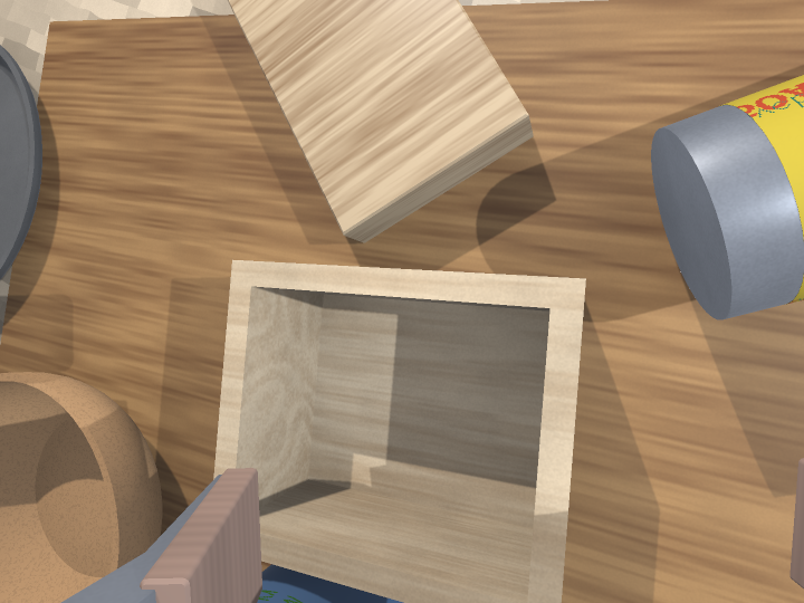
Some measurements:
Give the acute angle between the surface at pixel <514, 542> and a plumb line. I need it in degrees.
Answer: 0°
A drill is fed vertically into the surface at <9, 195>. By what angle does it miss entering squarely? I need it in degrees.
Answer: 0°
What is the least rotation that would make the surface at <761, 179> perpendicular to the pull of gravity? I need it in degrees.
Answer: 2°
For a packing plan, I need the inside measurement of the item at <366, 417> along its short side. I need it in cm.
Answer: 7.5 cm
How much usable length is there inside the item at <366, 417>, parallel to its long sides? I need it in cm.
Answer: 9.0 cm
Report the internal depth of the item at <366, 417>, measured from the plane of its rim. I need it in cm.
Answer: 4.7 cm
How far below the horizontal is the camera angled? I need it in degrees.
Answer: 71°
